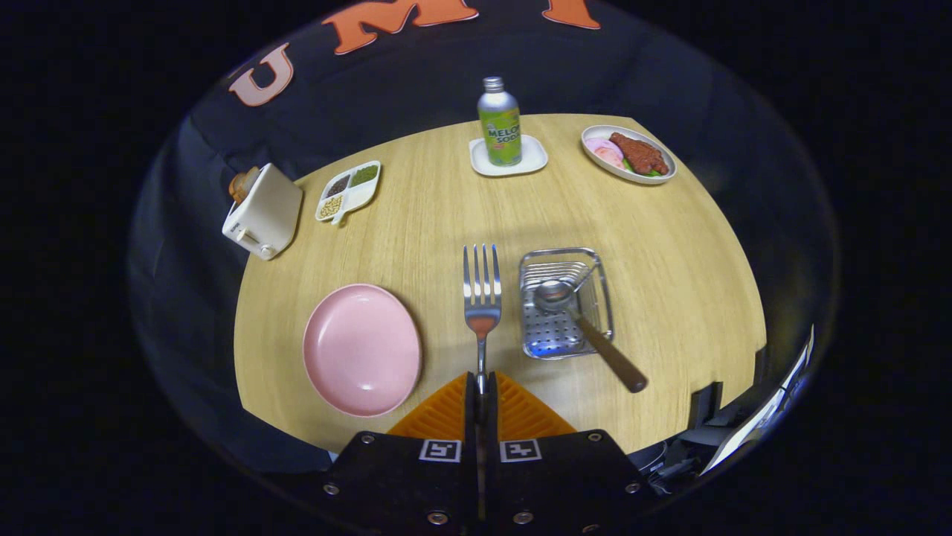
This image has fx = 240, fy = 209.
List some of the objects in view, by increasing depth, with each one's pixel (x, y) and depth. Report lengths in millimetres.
- metal wire basket: [547, 335]; 264 mm
- green soda bottle: [497, 109]; 271 mm
- spoon with brown handle: [552, 295]; 278 mm
- pink plate: [361, 346]; 301 mm
- brown fried meat: [644, 158]; 340 mm
- white divided dish: [534, 156]; 395 mm
- white divided dish: [353, 197]; 425 mm

